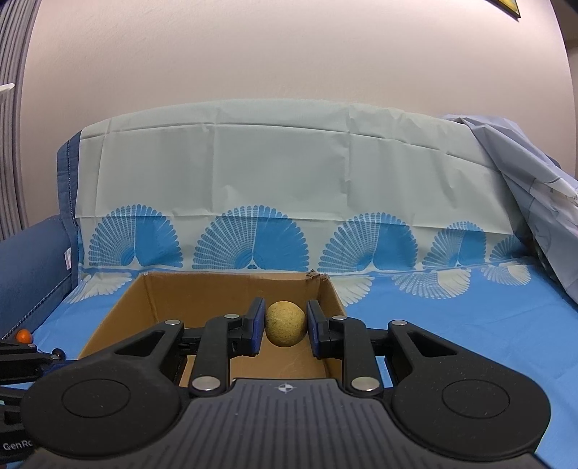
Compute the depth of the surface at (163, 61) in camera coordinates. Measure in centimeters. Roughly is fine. 63 cm
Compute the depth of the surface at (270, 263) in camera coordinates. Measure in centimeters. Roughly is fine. 64 cm
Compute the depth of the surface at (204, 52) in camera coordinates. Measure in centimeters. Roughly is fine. 63 cm
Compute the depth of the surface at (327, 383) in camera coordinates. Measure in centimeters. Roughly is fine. 6 cm
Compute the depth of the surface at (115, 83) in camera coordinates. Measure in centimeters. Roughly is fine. 62 cm
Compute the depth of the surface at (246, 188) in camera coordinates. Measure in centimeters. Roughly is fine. 60 cm
